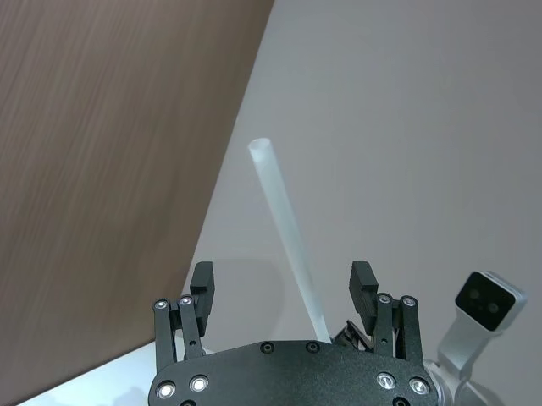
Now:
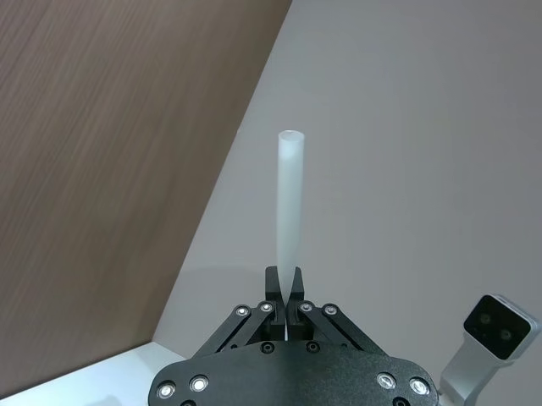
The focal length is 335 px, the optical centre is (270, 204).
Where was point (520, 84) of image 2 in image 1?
[514, 53]
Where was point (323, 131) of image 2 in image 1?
[319, 117]
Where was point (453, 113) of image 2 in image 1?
[447, 89]
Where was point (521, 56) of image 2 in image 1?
[514, 24]
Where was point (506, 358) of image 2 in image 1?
[494, 329]
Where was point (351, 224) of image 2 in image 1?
[352, 207]
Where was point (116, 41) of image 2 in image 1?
[106, 50]
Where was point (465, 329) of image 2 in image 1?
[457, 305]
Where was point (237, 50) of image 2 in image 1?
[227, 44]
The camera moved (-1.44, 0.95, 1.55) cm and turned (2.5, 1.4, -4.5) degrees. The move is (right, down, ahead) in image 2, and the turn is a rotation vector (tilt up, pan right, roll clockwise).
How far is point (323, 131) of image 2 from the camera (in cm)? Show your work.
Match in image 1: (319, 117)
Lens distortion: small
With the camera's turn undone = (319, 117) rotated by (-2.5, -1.4, 4.5) degrees = (316, 136)
Shift in x = 316 − 323 = -7 px, too small to triangulate
Depth by eye ≈ 78.5 cm
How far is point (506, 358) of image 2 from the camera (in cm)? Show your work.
Match in image 1: (494, 329)
Lens distortion: small
With the camera's turn undone = (494, 329) rotated by (-2.5, -1.4, 4.5) degrees = (475, 361)
Shift in x = 475 − 506 = -31 px
Pixels from centre = 475 − 270 = 205 px
Depth = (focal length × move right − pixels from centre × move ahead) ÷ shift = (335 × (-1.44) − 205 × 1.55) ÷ (-31) = (-482.4 − 317.75) ÷ (-31) = -800.15 ÷ (-31) = 25.8 cm
